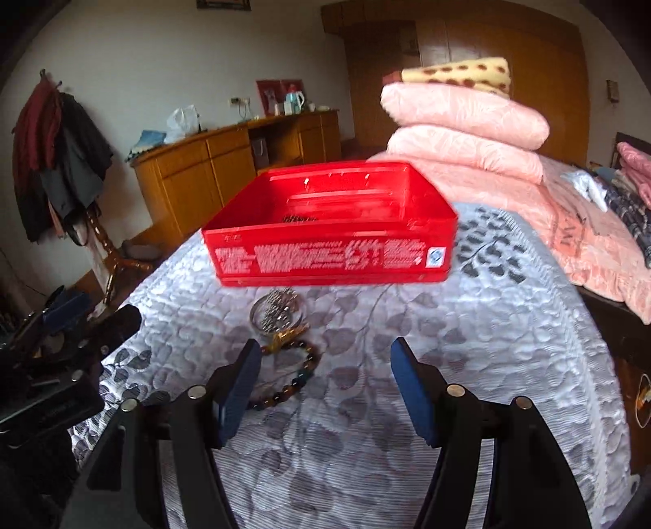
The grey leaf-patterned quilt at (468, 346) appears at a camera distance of 168 millimeters.
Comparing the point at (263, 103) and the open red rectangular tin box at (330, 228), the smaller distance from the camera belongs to the open red rectangular tin box at (330, 228).
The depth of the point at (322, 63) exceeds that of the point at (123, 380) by 2417 millimeters.
